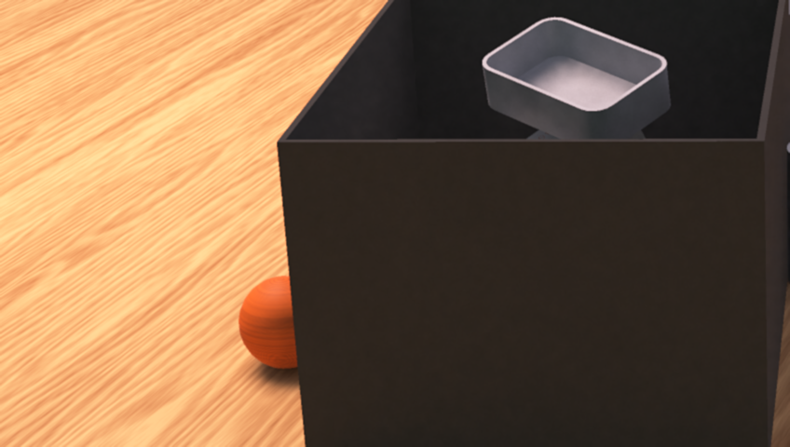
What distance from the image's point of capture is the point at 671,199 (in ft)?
4.326

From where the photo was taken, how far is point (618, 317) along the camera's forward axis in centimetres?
135.3

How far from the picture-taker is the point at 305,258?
138.2 cm

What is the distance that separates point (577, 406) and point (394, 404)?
119mm

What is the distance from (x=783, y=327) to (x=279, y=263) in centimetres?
42.4

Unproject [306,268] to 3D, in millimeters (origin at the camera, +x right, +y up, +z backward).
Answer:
(-56, -29, -1385)

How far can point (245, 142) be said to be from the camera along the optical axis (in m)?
2.074

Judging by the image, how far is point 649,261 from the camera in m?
1.335

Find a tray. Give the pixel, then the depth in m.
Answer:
(577, 82), 1.593 m

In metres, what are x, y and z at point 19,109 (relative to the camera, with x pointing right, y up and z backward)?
(-0.385, 0.117, -2.231)

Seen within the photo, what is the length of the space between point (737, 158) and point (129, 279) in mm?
627

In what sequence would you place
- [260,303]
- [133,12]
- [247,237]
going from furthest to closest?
[133,12] → [247,237] → [260,303]

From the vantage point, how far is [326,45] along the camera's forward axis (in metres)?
2.378

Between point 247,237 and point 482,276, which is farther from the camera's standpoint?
point 247,237

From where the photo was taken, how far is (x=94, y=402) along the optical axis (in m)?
1.541

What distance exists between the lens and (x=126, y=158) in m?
2.054

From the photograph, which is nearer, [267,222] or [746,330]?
[746,330]

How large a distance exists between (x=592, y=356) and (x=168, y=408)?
1.071ft
